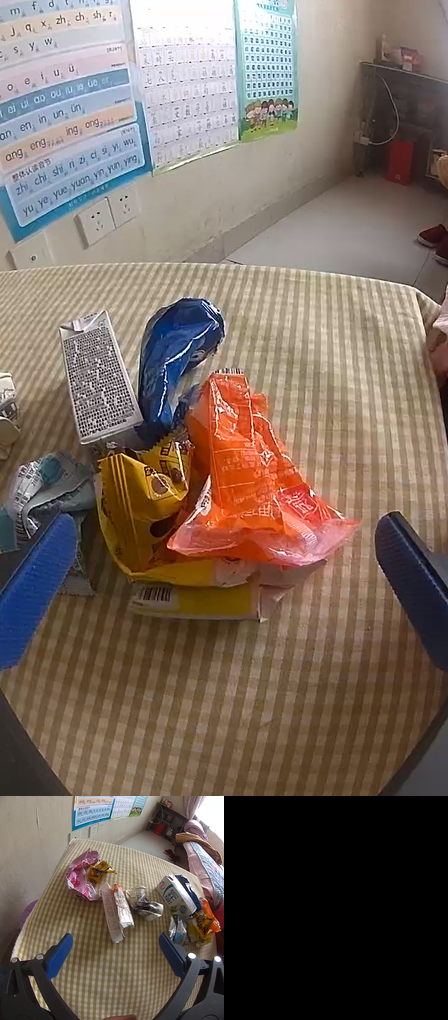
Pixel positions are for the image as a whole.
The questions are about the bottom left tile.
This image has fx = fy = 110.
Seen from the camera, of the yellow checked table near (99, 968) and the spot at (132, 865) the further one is the spot at (132, 865).
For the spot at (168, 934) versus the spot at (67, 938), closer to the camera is the spot at (67, 938).
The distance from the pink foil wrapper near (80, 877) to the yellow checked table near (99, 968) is 7.1 inches.
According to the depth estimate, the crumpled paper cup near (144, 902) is 7.5 inches from the camera.
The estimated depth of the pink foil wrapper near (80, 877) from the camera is 8.3 inches.
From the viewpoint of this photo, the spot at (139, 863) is 11.8 inches away.
